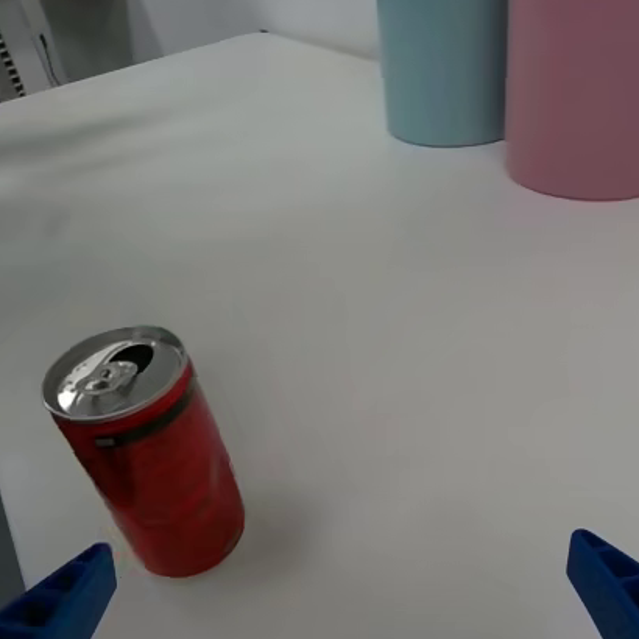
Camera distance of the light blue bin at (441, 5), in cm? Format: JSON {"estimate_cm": 51.2}
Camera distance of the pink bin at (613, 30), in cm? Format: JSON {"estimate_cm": 40.2}
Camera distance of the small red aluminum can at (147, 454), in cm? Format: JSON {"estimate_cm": 21.5}
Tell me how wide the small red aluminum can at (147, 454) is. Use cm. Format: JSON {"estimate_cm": 5.1}
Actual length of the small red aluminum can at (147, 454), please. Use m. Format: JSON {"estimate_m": 0.108}
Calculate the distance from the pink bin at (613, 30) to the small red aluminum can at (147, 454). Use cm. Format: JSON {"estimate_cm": 40.6}
